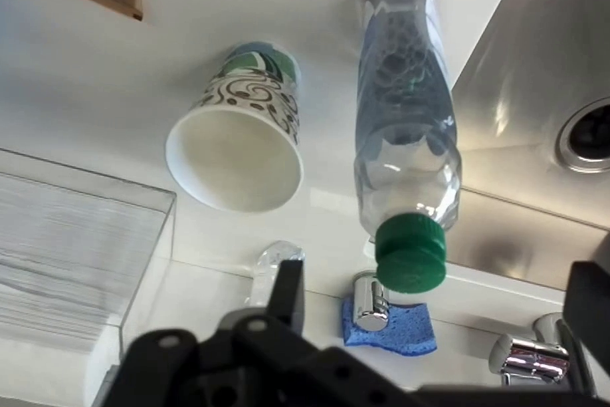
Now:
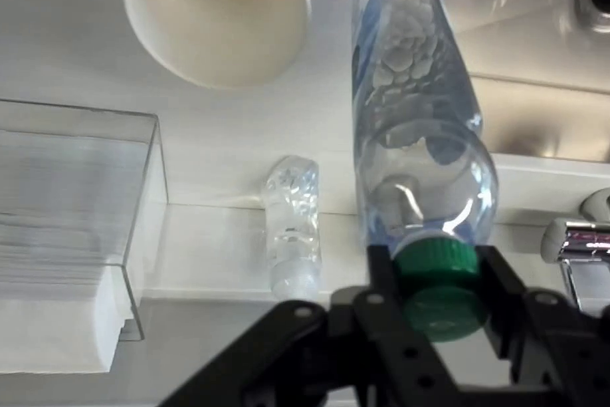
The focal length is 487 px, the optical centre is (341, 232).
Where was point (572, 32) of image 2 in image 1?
[554, 166]
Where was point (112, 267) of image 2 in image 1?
[111, 327]
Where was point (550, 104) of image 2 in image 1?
[528, 222]
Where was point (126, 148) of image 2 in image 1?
[145, 215]
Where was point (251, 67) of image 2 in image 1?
[253, 200]
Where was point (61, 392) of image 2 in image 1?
out of view
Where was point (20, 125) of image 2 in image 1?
[60, 182]
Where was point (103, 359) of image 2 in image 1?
[86, 400]
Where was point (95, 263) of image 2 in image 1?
[98, 320]
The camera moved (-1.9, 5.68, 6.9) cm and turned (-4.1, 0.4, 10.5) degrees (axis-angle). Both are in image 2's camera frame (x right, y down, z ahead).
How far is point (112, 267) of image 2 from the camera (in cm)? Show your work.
Match in image 1: (111, 327)
Lens distortion: small
Without the rotation = (111, 327) rotated by (4.1, -0.4, -10.5) degrees = (128, 332)
Disparity in y = 332 - 267 = 65 px
Pixels from centre = 332 - 232 = 100 px
Depth = (focal length * move down - pixels from centre * move ahead) / disparity = (487 * 5.68 - 100 * 6.9) / 65 = (2766.16 - 690) / 65 = 2076.16 / 65 = 31.9 cm
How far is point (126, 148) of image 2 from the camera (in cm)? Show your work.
Match in image 1: (145, 215)
Lens distortion: small
Without the rotation = (145, 215) rotated by (4.1, -0.4, -10.5) degrees = (138, 217)
Disparity in y = 217 - 148 = 69 px
Pixels from centre = 217 - 232 = -15 px
Depth = (focal length * move down - pixels from centre * move ahead) / disparity = (487 * 5.68 - (-15) * 6.9) / 69 = (2766.16 - (-103.5)) / 69 = 2869.66 / 69 = 41.6 cm
